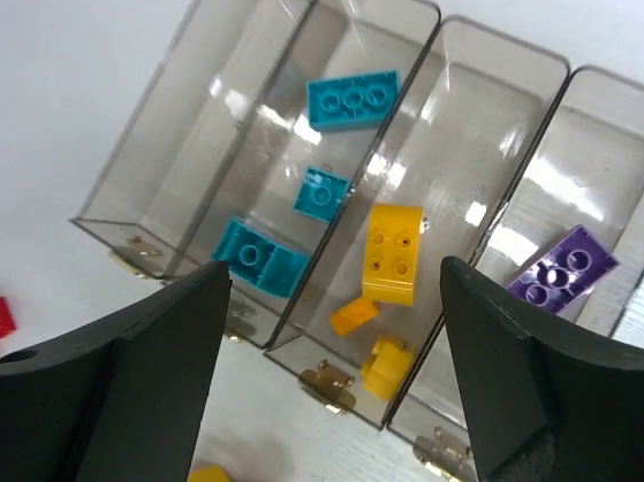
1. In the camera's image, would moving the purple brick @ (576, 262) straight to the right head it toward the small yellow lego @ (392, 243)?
no
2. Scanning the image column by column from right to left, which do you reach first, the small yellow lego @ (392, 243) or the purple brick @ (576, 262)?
the purple brick
